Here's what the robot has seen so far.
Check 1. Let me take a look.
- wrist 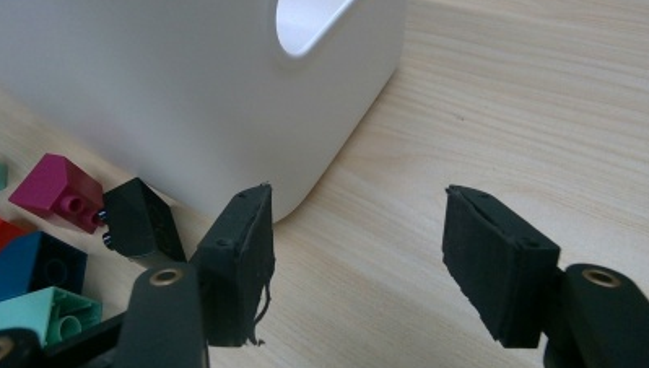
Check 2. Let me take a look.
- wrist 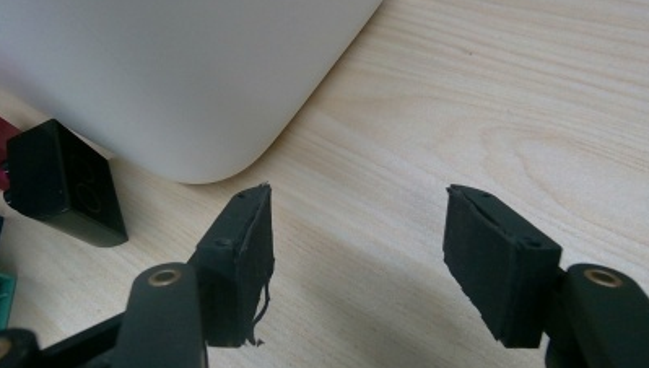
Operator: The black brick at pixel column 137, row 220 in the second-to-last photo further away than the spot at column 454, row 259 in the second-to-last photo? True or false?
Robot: true
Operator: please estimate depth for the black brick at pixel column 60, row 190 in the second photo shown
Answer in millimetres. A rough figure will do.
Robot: 122 millimetres
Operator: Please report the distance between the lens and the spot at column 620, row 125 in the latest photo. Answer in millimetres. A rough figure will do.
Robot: 138 millimetres
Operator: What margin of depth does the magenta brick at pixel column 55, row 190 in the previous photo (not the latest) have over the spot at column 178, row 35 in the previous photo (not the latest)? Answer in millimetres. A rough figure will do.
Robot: 95 millimetres
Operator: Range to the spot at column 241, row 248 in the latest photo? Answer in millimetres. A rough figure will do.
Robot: 68 millimetres
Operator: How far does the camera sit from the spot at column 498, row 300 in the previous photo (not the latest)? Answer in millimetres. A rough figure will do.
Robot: 73 millimetres
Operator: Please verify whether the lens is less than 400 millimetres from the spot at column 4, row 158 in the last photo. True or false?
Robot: true
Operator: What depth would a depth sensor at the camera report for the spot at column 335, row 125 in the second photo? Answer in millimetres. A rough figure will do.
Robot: 157 millimetres
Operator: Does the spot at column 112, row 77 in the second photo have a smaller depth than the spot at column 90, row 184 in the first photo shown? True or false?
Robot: true
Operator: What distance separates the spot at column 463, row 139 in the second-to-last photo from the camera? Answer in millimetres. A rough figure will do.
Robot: 199 millimetres
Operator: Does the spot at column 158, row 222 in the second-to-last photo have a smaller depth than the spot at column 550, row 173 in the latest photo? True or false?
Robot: false
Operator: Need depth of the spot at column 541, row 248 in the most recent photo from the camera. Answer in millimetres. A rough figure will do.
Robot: 66 millimetres
